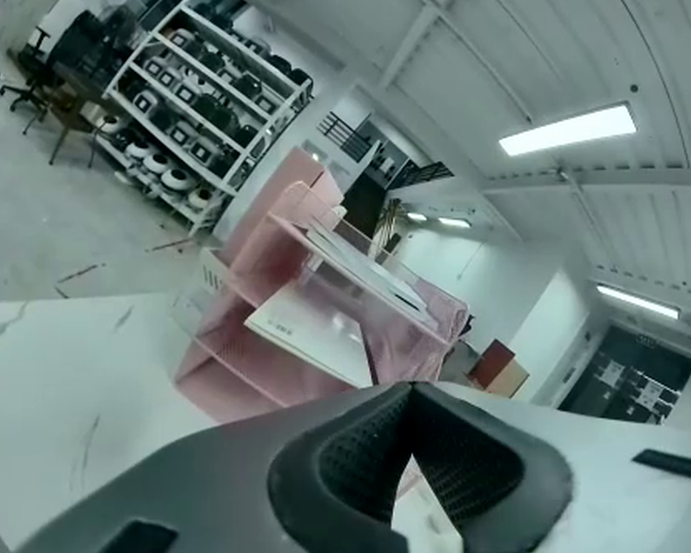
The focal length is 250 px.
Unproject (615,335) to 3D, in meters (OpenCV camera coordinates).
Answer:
(5.137, 1.319, 3.108)

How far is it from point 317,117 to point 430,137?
150.9 centimetres

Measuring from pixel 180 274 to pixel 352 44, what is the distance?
3.18 m

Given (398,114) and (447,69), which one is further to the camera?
(398,114)

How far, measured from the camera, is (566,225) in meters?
2.48

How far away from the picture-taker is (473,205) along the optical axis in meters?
4.25

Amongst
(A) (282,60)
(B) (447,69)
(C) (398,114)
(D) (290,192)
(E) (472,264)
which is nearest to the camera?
(D) (290,192)

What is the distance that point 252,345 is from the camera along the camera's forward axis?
0.46 meters

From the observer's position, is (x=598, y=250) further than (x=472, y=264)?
No

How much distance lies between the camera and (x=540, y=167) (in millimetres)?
2085

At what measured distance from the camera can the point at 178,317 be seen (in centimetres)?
38.2

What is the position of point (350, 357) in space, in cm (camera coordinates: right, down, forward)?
(0.4, 9.2, 28.4)

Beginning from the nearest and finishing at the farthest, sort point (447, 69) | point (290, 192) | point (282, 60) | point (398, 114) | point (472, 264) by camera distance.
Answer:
point (290, 192)
point (447, 69)
point (282, 60)
point (398, 114)
point (472, 264)

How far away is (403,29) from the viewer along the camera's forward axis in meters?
1.77

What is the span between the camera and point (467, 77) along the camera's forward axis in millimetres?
1813

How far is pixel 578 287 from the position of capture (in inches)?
109.75

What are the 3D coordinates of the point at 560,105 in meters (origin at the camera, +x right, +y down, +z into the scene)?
(1.666, -1.409, 1.286)

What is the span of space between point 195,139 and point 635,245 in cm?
517.4

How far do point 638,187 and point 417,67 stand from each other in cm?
253.0

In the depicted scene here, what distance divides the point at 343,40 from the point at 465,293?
14.204ft

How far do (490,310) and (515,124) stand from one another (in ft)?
8.91

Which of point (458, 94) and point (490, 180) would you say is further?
point (490, 180)

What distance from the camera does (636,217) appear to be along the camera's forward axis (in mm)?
1413
